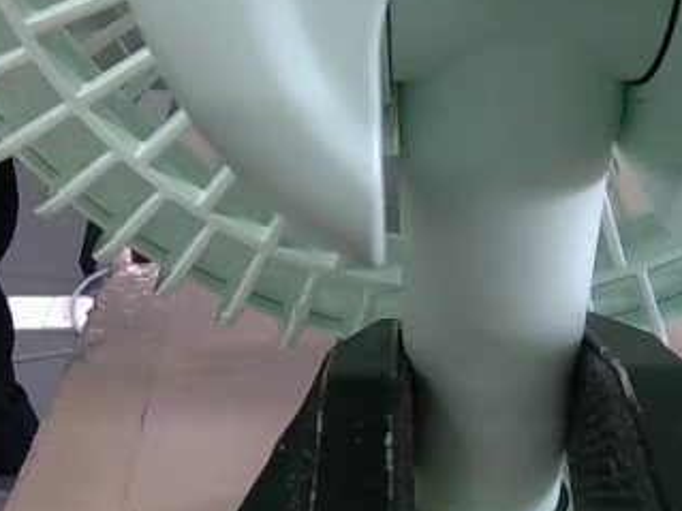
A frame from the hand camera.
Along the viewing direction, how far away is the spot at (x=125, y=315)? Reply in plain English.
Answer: Approximately 28.3 cm.
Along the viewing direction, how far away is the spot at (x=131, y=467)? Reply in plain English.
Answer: Approximately 23.0 cm.
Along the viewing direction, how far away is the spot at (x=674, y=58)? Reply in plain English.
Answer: Approximately 5.9 cm.
